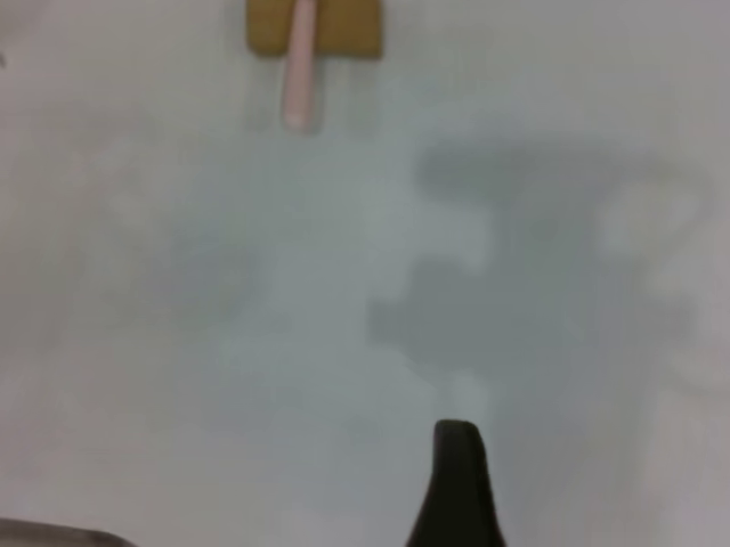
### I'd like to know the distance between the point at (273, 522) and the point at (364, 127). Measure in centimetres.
About 20.9 cm.

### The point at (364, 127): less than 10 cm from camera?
No.

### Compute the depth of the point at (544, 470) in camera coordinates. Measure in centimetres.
About 35.6 cm.

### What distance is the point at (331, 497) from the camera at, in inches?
About 14.2 in.

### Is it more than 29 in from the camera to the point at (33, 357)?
No.

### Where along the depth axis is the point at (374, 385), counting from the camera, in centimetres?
About 35.5 cm.

